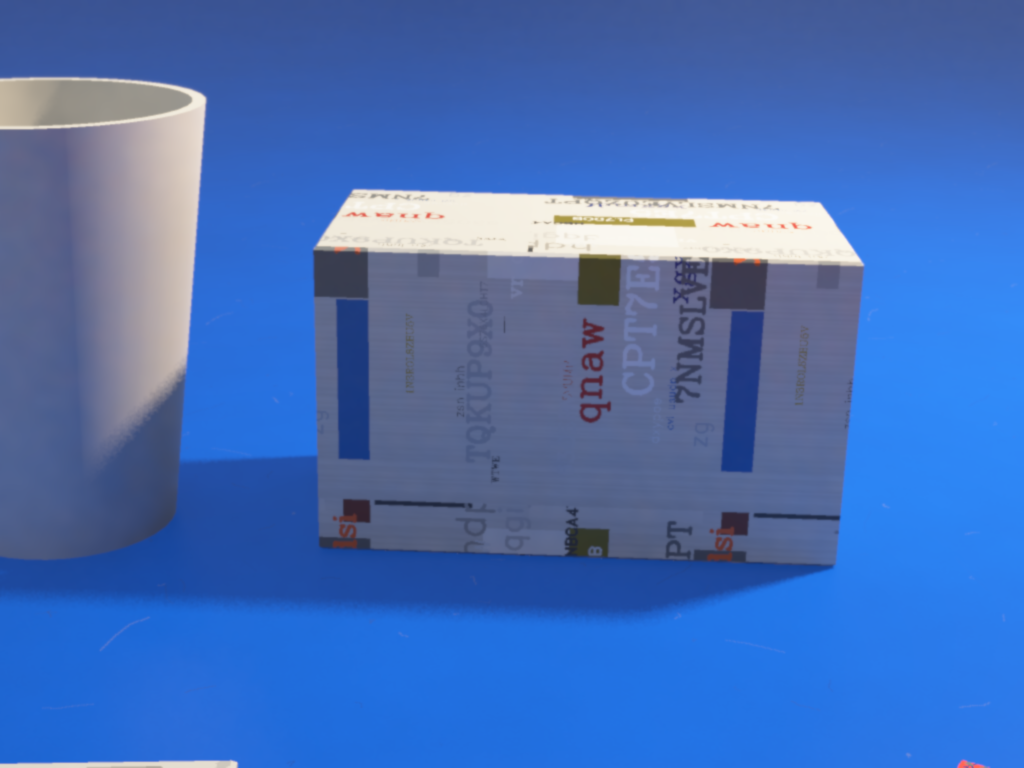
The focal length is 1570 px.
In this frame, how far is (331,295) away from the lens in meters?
0.365

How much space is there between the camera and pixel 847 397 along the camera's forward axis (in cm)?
36.8

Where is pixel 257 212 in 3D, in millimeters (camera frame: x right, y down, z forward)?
(-120, -81, 742)

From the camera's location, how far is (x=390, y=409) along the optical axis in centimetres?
37.4

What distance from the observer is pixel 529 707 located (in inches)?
12.48

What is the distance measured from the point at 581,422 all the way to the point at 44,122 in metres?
0.160

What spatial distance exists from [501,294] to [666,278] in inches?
1.50

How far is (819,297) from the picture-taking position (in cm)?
36.1

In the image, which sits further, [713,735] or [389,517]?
[389,517]

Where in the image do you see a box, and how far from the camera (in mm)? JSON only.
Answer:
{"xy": [584, 376], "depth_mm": 369}

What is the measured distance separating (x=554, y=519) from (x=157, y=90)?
0.147m

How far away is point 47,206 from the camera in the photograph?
342mm

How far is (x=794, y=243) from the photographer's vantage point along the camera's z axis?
0.374 metres

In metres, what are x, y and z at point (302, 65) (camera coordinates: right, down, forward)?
(-0.166, -0.252, 1.246)

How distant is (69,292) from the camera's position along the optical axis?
0.351 metres

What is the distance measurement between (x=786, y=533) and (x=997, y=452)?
111mm

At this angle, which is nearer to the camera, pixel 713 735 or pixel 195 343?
pixel 713 735
